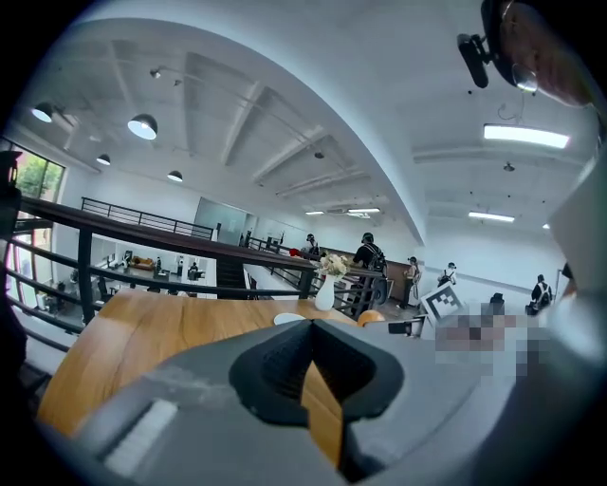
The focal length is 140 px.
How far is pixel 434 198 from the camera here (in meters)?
3.299

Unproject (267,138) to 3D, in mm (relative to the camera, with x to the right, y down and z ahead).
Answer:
(-1081, -2967, 3411)

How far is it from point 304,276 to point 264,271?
358.5 cm

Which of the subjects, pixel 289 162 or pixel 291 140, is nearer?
pixel 291 140

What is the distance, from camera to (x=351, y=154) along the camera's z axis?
137.9 centimetres

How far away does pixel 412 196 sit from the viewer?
8.044 feet

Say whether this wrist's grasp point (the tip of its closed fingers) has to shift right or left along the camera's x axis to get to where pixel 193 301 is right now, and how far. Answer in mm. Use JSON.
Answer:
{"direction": "left", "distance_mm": 451}

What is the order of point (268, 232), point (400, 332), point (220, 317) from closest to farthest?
1. point (400, 332)
2. point (220, 317)
3. point (268, 232)

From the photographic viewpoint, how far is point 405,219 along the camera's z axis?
262.0 cm

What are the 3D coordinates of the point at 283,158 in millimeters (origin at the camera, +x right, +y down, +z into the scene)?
(-727, -2634, 4029)

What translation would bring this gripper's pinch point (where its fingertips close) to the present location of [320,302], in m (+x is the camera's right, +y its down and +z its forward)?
(0.067, 0.273, 0.659)

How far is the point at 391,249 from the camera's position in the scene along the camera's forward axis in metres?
4.786

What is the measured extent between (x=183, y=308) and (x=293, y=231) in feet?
20.076

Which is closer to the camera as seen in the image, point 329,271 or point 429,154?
point 329,271

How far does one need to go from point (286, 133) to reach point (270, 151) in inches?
44.66

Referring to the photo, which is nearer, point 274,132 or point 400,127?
point 400,127

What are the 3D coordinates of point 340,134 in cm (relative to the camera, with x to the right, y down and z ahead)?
(31.4, -103.7, 114.4)

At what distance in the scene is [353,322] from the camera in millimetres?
681

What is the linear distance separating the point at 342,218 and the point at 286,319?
614.7cm

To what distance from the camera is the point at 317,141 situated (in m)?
2.947

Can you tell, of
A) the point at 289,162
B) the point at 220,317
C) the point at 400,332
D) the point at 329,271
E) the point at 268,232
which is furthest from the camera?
the point at 268,232

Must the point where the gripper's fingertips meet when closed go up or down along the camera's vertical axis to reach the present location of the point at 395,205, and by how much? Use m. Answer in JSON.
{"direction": "up", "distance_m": 0.715}

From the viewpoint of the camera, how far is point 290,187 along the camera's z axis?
19.161ft

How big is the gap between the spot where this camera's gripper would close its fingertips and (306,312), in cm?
63.8

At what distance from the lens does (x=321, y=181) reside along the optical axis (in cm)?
460.0

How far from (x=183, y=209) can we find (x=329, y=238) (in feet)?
21.565

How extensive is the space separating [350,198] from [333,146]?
2.578 m
